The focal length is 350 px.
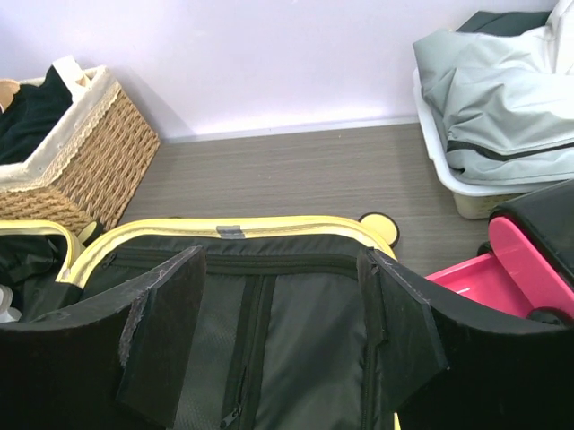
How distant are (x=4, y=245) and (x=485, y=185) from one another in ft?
2.254

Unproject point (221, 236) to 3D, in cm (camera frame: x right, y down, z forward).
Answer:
(-8.0, 2.6, 42.2)

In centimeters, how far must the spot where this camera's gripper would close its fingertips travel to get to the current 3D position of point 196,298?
3.8

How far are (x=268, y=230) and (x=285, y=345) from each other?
12.6 centimetres

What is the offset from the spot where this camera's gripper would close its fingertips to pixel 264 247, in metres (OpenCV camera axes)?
(-0.025, 0.020, 0.258)

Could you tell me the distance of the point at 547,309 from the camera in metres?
0.243

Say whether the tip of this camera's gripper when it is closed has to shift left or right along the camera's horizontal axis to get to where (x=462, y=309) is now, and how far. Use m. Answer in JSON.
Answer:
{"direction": "right", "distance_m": 0.044}

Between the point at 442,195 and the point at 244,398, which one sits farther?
the point at 442,195

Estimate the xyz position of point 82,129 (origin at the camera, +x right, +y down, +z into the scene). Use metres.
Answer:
(-0.327, -0.135, 0.551)

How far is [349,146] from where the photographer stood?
602 mm

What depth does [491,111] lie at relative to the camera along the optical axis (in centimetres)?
37.5

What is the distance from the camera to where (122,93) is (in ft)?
2.096

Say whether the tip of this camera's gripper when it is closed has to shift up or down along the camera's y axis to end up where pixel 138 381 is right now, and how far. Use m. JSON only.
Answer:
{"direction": "down", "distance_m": 0.023}

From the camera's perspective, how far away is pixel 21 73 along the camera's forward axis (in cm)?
69.4

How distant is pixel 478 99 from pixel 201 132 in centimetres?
53.5

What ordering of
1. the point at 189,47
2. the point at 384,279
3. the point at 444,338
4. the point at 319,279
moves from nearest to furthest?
1. the point at 444,338
2. the point at 384,279
3. the point at 319,279
4. the point at 189,47

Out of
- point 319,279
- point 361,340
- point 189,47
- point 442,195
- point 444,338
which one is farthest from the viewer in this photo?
point 189,47

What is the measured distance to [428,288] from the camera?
99 mm

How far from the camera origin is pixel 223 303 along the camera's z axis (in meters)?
0.400

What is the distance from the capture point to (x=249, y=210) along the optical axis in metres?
0.568

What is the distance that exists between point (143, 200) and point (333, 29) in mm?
438

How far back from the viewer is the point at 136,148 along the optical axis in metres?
0.673

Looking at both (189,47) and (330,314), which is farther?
(189,47)

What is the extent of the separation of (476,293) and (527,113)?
0.192 m

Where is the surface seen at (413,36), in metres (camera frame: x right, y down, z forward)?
(0.184, -0.264, 0.515)

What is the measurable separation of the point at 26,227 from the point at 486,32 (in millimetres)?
674

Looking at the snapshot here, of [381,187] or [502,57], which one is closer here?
[502,57]
